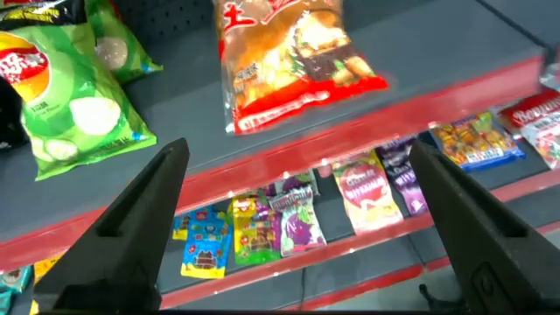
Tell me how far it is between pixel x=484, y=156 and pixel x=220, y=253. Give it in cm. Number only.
63.5
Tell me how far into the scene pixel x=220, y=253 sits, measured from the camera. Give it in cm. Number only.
68.1
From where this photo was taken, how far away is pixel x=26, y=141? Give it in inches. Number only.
16.9
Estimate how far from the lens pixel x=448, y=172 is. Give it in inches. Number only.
4.2
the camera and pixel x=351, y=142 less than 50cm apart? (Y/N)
Y
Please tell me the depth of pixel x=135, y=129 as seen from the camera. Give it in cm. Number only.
35.2
